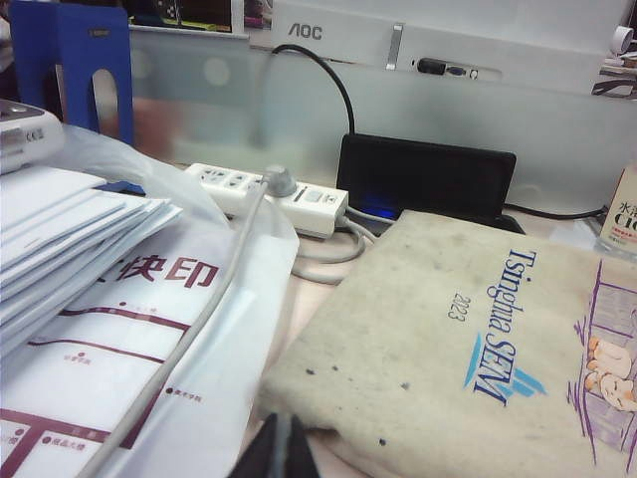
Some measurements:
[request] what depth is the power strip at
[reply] Estimated at 0.491 metres.
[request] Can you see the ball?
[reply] no
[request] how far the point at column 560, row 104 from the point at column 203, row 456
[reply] Close to 0.587 metres.
